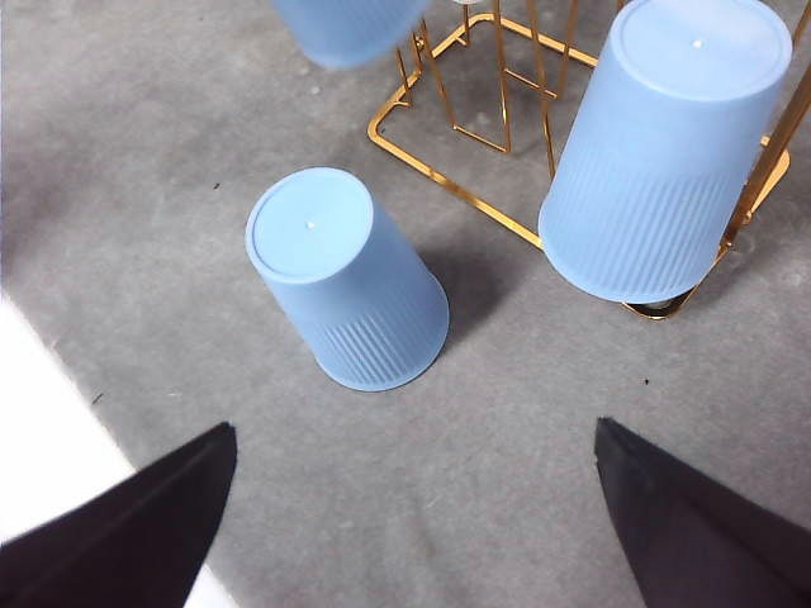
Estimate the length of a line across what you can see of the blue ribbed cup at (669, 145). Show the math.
Physical size ≈ 6.3 cm
Endpoints: (580, 110), (746, 175)
Size in pixels = sqrt((746 - 580)^2 + (175 - 110)^2) = 178 px
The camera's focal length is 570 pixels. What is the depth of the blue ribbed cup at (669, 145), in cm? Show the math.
Depth = focal length * physical size / size in pixels = 570 * 6.3 / 178 = 20.2 cm
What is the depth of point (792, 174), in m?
0.311
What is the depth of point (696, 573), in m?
0.086
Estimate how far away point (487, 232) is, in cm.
33.6
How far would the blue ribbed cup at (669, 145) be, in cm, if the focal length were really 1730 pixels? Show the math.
Depth = focal length * physical size / size in pixels = 1730 * 6.3 / 178 = 61.2 cm
